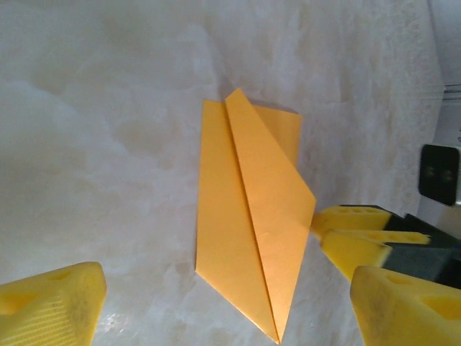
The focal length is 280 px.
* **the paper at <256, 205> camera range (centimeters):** 19.1
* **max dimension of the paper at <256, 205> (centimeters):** 15.5
